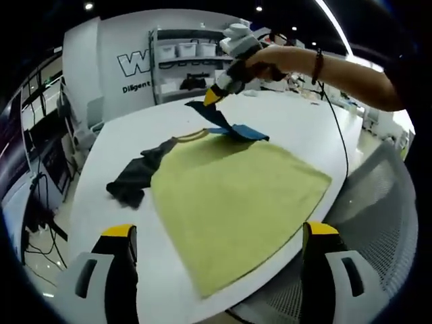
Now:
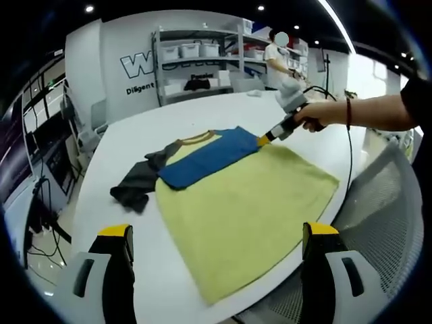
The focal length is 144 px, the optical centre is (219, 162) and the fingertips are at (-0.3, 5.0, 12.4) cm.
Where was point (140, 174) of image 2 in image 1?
[136, 170]
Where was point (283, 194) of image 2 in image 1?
[275, 189]
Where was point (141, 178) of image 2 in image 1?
[137, 174]
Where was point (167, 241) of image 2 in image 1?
[162, 235]
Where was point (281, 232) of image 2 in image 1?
[273, 227]
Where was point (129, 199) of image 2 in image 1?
[125, 194]
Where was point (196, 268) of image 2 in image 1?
[190, 262]
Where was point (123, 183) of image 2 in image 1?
[119, 180]
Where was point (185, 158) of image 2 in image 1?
[181, 155]
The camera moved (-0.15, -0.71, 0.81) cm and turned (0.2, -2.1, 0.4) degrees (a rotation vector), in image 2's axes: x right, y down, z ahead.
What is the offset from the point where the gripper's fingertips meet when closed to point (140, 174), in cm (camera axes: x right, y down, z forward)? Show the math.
Match in image 1: (136, 170)
Lens distortion: too large to triangulate
Depth ≈ 31.4 cm
Right of the camera ≈ -19.3 cm
Down from the camera ≈ 3.0 cm
From the fingertips = (right, down, depth) − fingertips = (-19.3, 3.0, 31.4) − (-0.3, 5.0, 12.4) = (-19.0, -2.0, 19.0) cm
Would closing now pinch that exact spot? no
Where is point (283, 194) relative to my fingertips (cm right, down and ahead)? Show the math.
Match in image 1: (275, 189)
Lens distortion: small
Without the rotation = (275, 189) rotated by (-0.2, 2.1, -0.4) degrees = (281, 190)
Shift in y = 190 − 194 = -4 px, too small to triangulate
Depth ≈ 26.0 cm
Right of the camera ≈ 12.7 cm
Down from the camera ≈ 6.3 cm
From the fingertips = (right, down, depth) − fingertips = (12.7, 6.3, 26.0) − (-0.3, 5.0, 12.4) = (13.0, 1.3, 13.6) cm
Would closing now pinch that exact spot? no
